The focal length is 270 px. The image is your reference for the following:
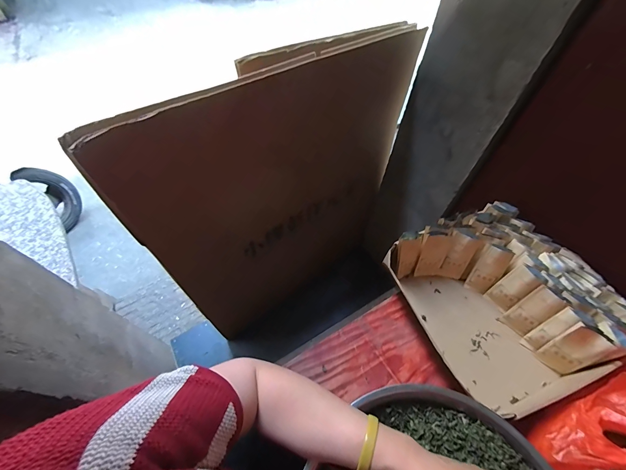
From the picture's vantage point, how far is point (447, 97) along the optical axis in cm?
63.5

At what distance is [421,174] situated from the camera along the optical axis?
799 mm

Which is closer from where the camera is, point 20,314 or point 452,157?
point 20,314

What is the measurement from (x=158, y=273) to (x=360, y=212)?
3.416 feet

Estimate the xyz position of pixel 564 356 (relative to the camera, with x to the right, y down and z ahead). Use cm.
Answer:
(42.3, 20.4, 46.0)

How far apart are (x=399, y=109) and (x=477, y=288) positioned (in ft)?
1.666

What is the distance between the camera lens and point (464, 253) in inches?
21.76

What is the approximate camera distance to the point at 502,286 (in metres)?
0.529

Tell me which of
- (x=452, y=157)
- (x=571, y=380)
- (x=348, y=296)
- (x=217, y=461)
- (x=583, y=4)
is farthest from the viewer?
(x=348, y=296)

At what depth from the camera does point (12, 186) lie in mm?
810

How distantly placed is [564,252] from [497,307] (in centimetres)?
16.6

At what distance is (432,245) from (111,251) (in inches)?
59.55

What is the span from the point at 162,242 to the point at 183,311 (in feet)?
2.275

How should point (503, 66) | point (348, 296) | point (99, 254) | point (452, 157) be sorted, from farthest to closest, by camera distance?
point (99, 254)
point (348, 296)
point (452, 157)
point (503, 66)

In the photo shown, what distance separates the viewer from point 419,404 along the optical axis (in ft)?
1.269

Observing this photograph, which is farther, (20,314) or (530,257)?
(530,257)

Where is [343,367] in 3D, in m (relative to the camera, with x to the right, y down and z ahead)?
(0.054, 0.235, 0.485)

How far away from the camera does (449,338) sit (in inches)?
20.27

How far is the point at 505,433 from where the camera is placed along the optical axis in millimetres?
353

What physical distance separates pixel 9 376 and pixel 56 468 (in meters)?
0.305

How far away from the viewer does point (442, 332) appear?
52.0cm

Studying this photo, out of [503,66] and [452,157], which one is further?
[452,157]

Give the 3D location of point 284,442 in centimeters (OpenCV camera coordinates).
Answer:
(-3.3, 24.4, 32.1)
